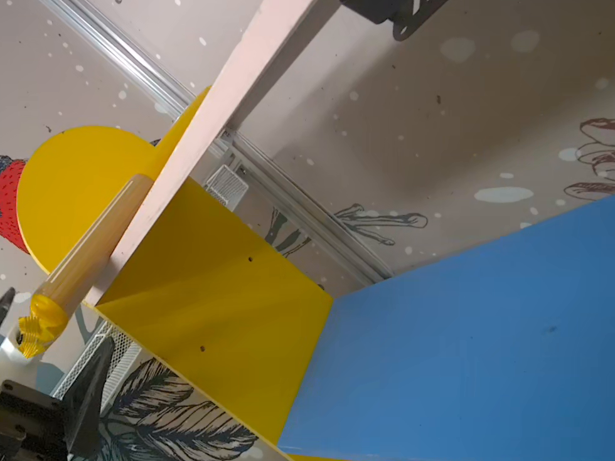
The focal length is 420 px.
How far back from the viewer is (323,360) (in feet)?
1.678

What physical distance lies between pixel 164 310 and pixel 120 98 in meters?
0.426

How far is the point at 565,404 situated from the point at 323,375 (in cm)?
24.5

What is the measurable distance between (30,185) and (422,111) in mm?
492

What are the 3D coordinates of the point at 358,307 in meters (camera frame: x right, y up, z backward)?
(0.055, -0.087, -0.533)

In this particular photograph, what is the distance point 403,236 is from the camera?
0.795 meters

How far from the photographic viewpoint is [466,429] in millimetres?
324

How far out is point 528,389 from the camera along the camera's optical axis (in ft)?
1.035

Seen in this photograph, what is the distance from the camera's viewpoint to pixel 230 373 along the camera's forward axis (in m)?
0.462

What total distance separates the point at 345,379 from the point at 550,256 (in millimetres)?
203

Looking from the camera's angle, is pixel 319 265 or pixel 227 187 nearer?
pixel 227 187

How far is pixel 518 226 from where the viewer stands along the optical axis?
687 millimetres

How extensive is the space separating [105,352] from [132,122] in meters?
0.507

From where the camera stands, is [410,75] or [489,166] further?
[489,166]

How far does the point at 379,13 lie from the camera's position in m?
0.377

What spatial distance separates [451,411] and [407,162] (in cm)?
40.5

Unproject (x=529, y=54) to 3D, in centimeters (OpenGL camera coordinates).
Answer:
(21.8, 16.7, -53.1)

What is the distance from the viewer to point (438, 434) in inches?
13.27

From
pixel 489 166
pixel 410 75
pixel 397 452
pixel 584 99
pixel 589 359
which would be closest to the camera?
pixel 589 359

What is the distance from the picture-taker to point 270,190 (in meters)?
0.801

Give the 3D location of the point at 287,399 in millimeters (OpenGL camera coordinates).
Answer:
(-25, -185, -495)

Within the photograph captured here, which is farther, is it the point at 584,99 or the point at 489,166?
the point at 489,166

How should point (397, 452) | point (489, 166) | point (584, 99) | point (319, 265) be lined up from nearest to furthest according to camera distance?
point (397, 452) → point (584, 99) → point (489, 166) → point (319, 265)
